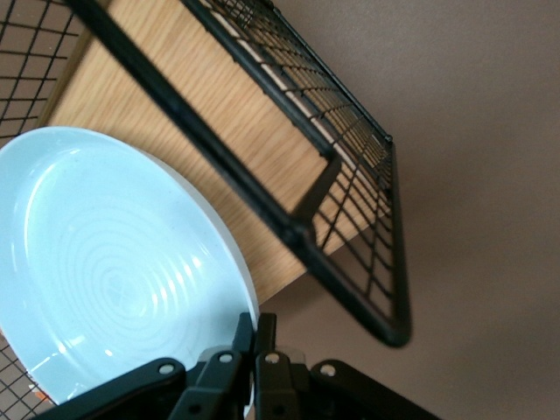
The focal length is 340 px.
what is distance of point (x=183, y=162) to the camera ~15.7 centimetres
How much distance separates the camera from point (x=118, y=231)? ~17.2 centimetres
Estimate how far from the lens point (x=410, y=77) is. ~26.3 centimetres
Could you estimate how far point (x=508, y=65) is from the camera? ~24.2 centimetres
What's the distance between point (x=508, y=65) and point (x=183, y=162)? ~24.1 centimetres
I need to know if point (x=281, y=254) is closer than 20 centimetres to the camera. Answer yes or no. yes
